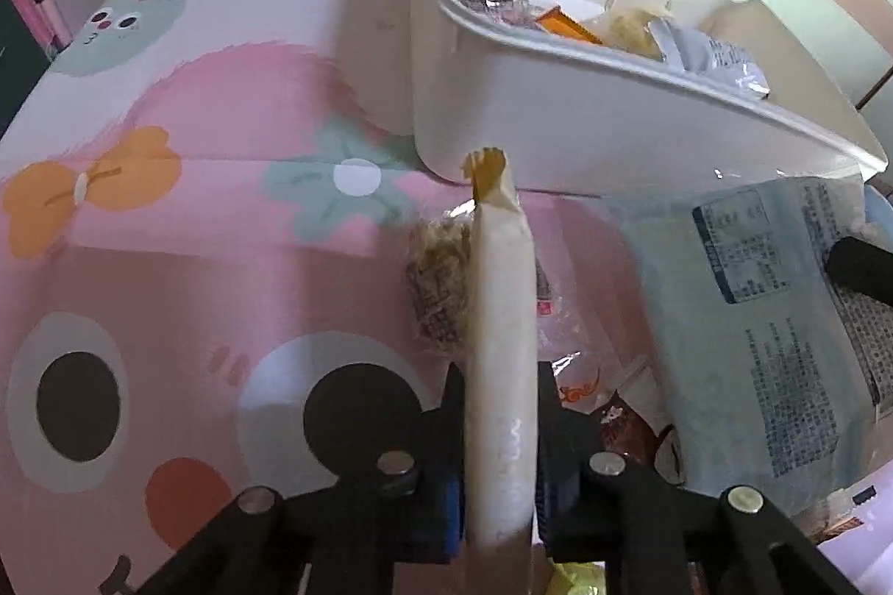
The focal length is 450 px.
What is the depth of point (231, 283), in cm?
14.9
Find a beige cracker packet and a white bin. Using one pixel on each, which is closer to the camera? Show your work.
Beige cracker packet: pixel (500, 327), depth: about 8.3 cm
White bin: pixel (582, 118), depth: about 16.4 cm
Comparison: 8.3 < 16.4
Closer to the camera: beige cracker packet
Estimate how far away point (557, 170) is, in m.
0.197
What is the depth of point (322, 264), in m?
0.164
